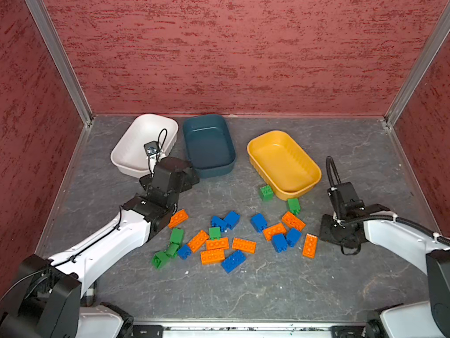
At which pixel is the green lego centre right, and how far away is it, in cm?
(294, 203), 96.9 cm
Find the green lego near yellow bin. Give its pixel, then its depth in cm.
(267, 194), 98.5 cm
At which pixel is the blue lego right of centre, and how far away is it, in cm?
(259, 221), 97.1 cm
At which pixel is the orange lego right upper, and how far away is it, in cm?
(288, 218), 95.5 cm
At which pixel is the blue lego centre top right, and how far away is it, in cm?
(231, 219), 94.5 cm
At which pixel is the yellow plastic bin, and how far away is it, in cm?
(283, 164), 110.8 cm
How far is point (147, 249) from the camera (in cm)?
91.3
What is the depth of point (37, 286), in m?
0.46
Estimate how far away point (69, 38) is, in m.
1.02
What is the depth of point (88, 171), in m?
1.09
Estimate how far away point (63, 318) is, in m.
0.42
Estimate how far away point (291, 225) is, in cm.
94.2
